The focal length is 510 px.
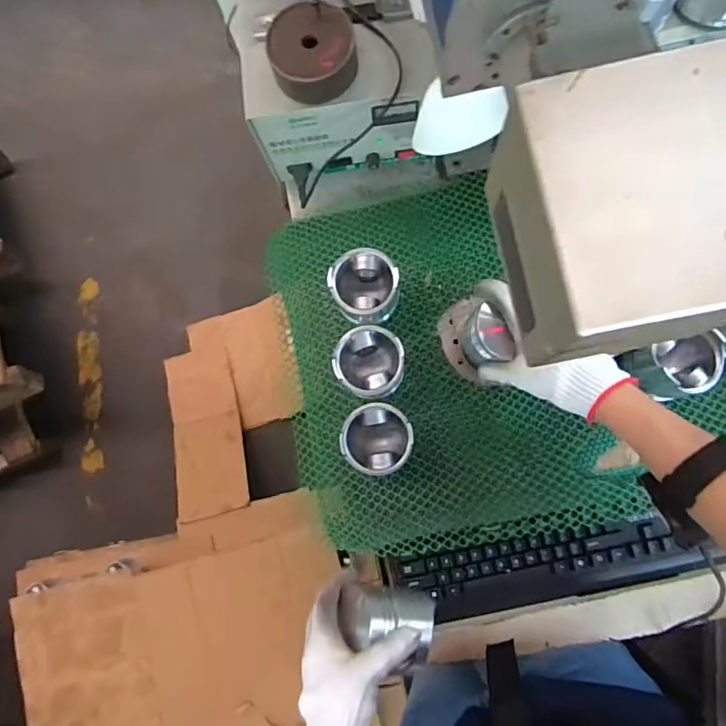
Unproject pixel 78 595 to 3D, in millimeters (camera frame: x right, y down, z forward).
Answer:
(-654, 534, 1188)

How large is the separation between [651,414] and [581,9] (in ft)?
1.012

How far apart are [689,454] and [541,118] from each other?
31.2 centimetres

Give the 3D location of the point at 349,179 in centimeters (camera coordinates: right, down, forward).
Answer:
(-1.8, -24.8, 69.5)

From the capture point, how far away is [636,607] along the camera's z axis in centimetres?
66.1

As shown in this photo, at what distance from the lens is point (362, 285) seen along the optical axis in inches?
24.57

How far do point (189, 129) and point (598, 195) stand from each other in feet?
6.698

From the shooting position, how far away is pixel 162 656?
1141 millimetres

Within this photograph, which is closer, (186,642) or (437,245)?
(437,245)

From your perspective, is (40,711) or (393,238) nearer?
(393,238)

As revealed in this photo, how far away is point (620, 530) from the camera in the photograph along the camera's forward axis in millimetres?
652

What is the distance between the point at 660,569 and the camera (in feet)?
2.119

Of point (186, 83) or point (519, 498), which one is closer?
point (519, 498)

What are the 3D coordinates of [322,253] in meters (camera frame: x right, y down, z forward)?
(-0.053, -0.141, 0.662)

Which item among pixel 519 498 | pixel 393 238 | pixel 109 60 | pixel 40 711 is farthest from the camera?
pixel 109 60

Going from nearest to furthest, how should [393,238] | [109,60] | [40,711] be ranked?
1. [393,238]
2. [40,711]
3. [109,60]

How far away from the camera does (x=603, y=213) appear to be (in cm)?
20.6

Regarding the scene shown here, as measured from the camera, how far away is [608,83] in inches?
8.51

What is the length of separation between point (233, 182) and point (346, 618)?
6.096 feet

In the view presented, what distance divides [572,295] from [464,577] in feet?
1.810

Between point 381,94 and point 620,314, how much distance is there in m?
0.448

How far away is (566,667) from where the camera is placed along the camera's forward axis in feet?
2.010

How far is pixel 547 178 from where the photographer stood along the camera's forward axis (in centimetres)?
21.0
